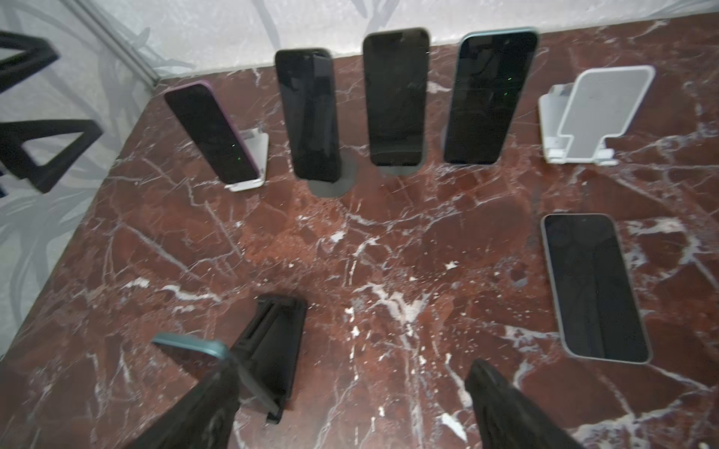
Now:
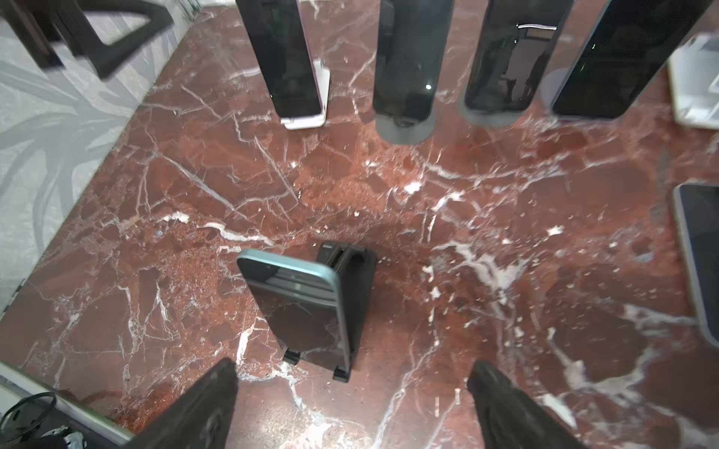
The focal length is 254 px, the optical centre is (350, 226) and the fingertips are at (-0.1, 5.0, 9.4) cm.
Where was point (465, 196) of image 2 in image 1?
[380, 241]
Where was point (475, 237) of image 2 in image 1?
[388, 277]
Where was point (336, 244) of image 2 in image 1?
[269, 297]
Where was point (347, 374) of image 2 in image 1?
[278, 416]
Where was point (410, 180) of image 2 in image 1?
[335, 230]
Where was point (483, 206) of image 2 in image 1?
[394, 248]
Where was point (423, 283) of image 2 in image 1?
[346, 323]
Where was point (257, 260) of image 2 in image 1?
[167, 341]
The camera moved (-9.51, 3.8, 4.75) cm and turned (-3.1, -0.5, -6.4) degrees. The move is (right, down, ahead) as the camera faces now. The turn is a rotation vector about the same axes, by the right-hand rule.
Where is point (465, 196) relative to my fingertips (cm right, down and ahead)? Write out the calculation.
Same point in image 1: (380, 241)
Lens distortion: small
Without the rotation = (380, 241) rotated by (3.1, 0.5, 6.4) degrees = (381, 231)
Shift in x = 381 - 465 = -84 px
Pixels from centre = 381 - 350 = 31 px
Depth = (focal length × move right - pixels from centre × move ahead) / shift = (254 × (-9.51) - 31 × 4.75) / (-84) = (-2415.54 - 147.25) / (-84) = -2562.79 / (-84) = 30.5 cm
Right of the camera ≈ 14.0 cm
Down from the camera ≈ -3.3 cm
From the fingertips = (right, down, depth) - fingertips = (14.0, -3.3, 30.5) - (-0.1, 5.0, 9.4) = (14.1, -8.3, 21.1) cm
If I closed now, would that point be between the fingertips? no
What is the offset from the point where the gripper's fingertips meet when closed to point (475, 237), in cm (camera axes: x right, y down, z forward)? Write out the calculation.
Same point in image 1: (388, 277)
Lens distortion: small
Without the rotation = (388, 277) rotated by (3.1, 0.5, 6.4) degrees = (385, 267)
Shift in x = 385 - 475 = -90 px
Pixels from centre = 385 - 350 = 35 px
Depth = (focal length × move right - pixels from centre × move ahead) / shift = (254 × (-9.51) - 35 × 4.75) / (-90) = (-2415.54 - 166.25) / (-90) = -2581.79 / (-90) = 28.7 cm
Right of the camera = (x - centre x) × depth / focal length = (475 - 350) × 28.7 / 254 = 14.1 cm
Down from the camera = (y - centre y) × depth / focal length = (237 - 226) × 28.7 / 254 = 1.2 cm
From the fingertips = (right, down, depth) - fingertips = (14.1, 1.2, 28.7) - (-0.1, 5.0, 9.4) = (14.2, -3.8, 19.3) cm
If I closed now, would that point be between the fingertips? no
